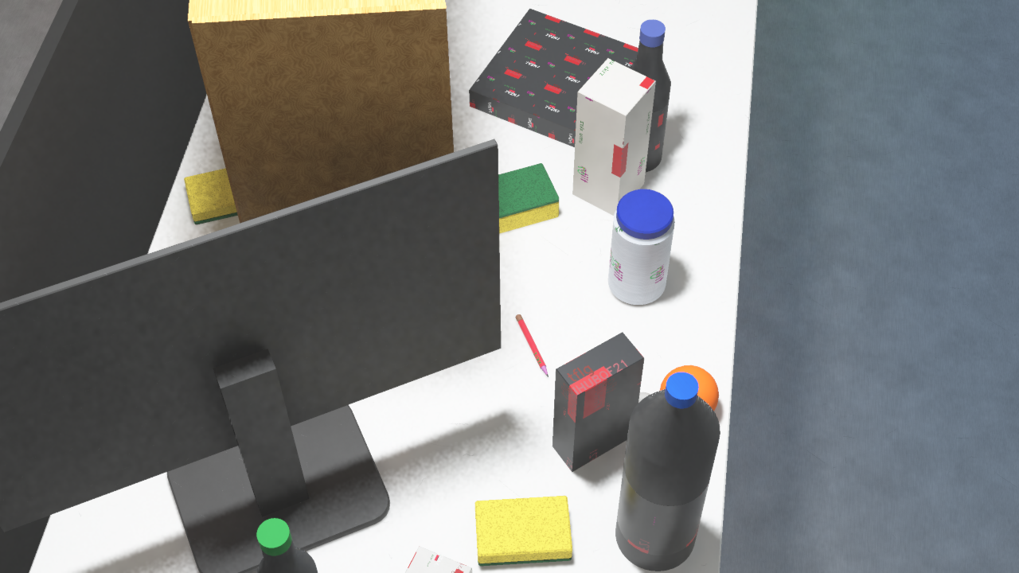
(1) I want to know how far the monitor near [251, 359] is from the camera. Use feet. A rough figure will do. Just the number.
Solution: 4
(2) How far apart are the point at [264, 559] and the box near [612, 134] in real space, point to point? Use feet. A rough figure will do. Just the number.
Solution: 2
(3) Who's closer to the camera, the point at [887, 320] or the box near [612, 134]?
Solution: box near [612, 134]
(4) Is the separation between the point at [890, 25] and the camera under 20 feet? (yes/no)
Solution: Yes.
(5) Looking at this photo, what's the depth of the sponge near [526, 197]? Use feet. A rough figure will do. Just the number.
Solution: 6
(6) depth check: the point at [743, 365] beyond the point at [182, 428]? (yes/no)
Solution: Yes.
(7) What's the camera depth reading for the point at [136, 177]? Use feet. A rough figure will do. Just the number.
Solution: 7
